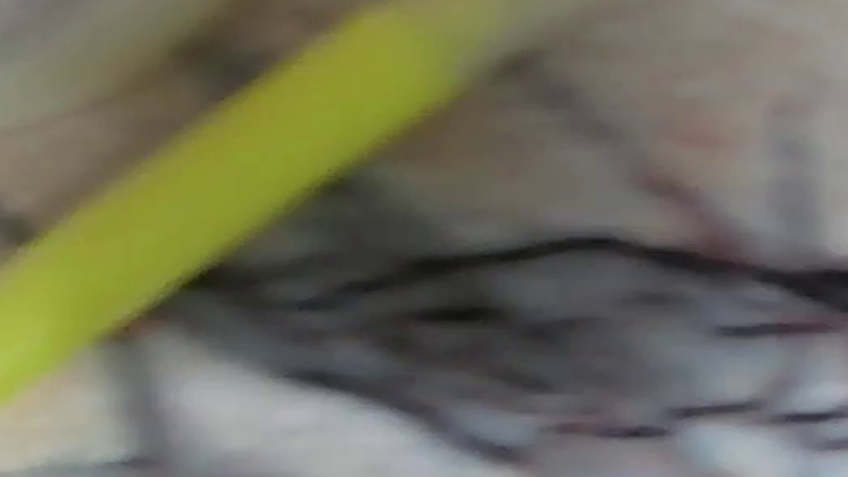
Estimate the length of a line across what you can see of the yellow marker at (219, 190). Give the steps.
Real span ~ 1.6 cm
Endpoints: (180, 133), (251, 237)
Apparent span = sqrt((251 - 180)**2 + (237 - 133)**2) = 126 px
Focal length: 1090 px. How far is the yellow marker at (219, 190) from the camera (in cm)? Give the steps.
Depth = focal length * real span / apparent span = 1090 * 1.6 / 126 = 13.8 cm
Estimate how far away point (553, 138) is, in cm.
14.4
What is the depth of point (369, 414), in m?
0.140
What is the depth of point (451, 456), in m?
0.140
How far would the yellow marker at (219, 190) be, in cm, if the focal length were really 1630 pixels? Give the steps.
Depth = focal length * real span / apparent span = 1630 * 1.6 / 126 = 20.7 cm
